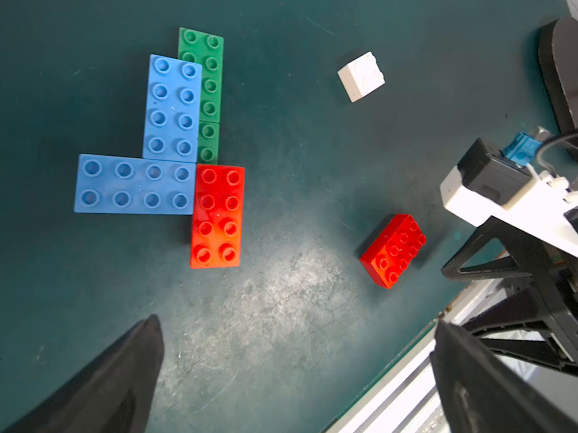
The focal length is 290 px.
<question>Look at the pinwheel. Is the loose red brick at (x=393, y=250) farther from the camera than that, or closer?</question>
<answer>farther</answer>
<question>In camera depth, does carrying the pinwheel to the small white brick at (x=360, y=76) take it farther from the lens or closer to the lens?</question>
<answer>farther</answer>
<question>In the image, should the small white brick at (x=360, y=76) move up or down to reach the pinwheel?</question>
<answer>down</answer>
